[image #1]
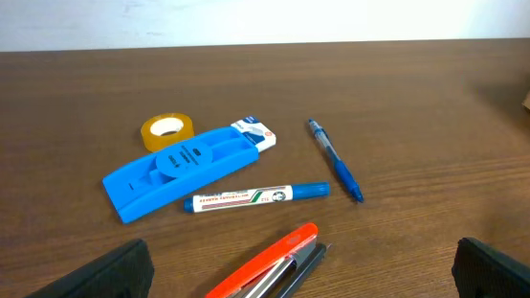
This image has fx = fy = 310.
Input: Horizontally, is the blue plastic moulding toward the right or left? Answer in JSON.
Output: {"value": "left"}
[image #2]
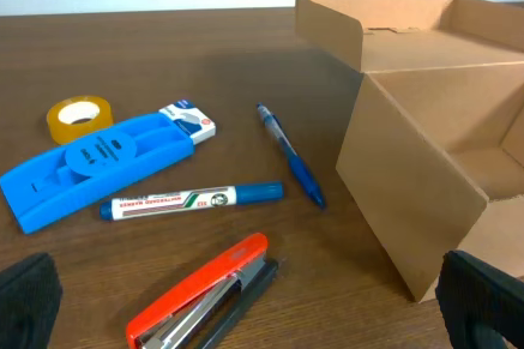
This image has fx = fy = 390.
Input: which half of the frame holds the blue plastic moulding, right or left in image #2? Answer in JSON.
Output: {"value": "left"}
